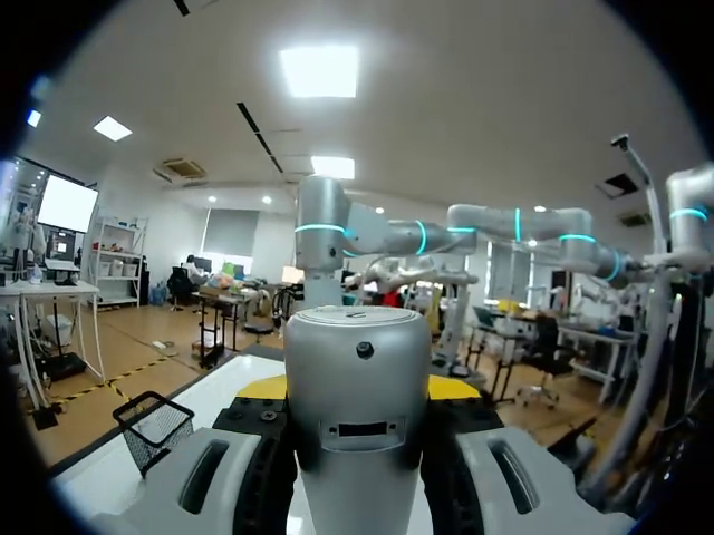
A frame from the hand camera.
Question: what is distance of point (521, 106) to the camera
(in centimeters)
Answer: approx. 128.4 centimeters

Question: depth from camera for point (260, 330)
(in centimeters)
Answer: approx. 232.0 centimeters

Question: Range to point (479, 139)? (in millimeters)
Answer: approx. 1992 millimeters

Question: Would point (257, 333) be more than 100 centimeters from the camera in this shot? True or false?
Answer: true

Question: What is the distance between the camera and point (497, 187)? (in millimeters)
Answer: approx. 2933 millimeters

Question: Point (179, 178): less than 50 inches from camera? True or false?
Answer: false

